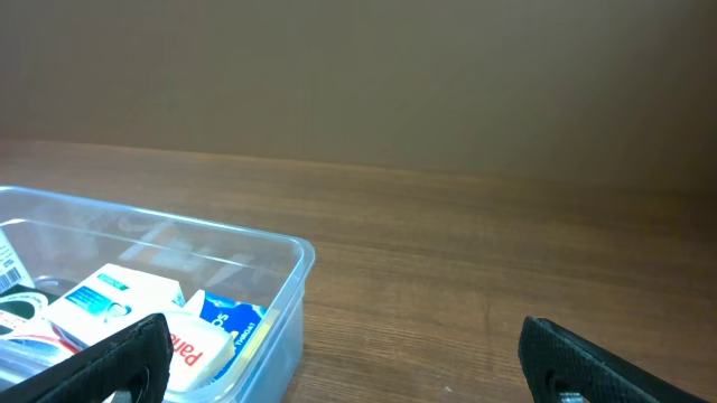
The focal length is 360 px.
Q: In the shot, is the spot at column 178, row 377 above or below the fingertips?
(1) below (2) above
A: (1)
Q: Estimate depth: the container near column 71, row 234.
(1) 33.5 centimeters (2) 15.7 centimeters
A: (1)
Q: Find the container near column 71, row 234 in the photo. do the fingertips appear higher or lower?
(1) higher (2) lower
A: (2)
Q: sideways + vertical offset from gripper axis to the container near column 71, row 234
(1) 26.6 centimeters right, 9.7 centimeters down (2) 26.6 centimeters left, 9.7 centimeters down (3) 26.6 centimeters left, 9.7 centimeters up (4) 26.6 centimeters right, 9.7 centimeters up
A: (2)
